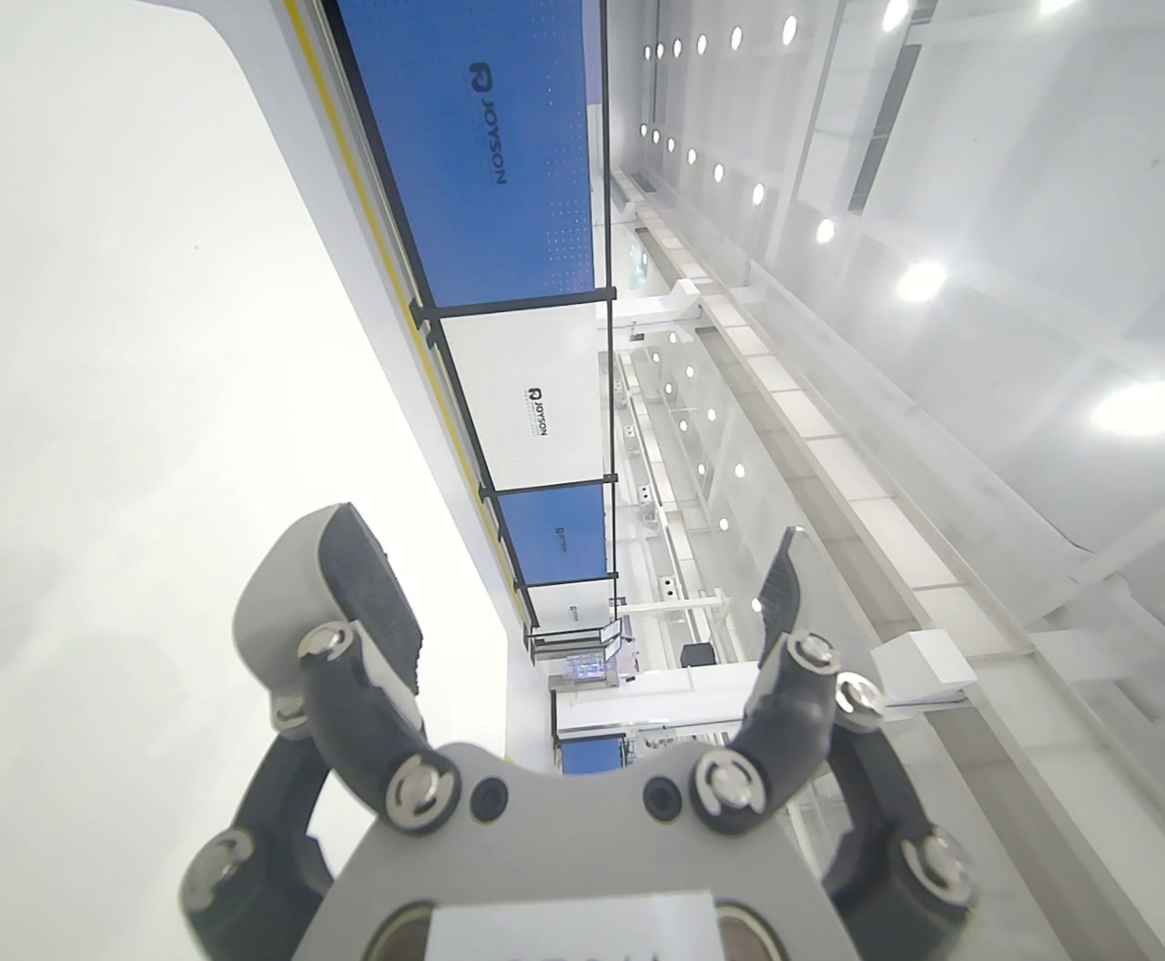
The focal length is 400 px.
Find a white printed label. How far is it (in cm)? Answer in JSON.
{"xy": [637, 925], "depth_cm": 4.7}
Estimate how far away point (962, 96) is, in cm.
231.5
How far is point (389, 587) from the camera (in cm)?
10.0
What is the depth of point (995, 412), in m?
2.508
